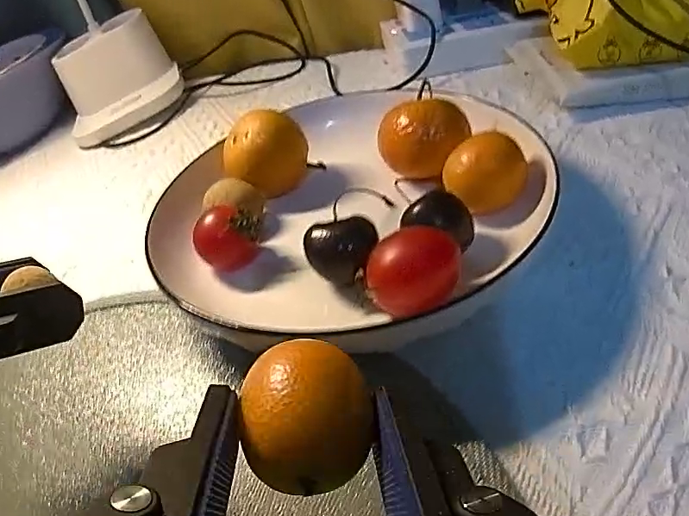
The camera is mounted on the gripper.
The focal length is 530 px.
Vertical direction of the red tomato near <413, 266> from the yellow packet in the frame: down
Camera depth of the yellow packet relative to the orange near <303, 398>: farther.
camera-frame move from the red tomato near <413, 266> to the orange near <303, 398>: 3.6 cm to the left, 2.6 cm down and 6.6 cm back
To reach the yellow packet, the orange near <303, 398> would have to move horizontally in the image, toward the right.
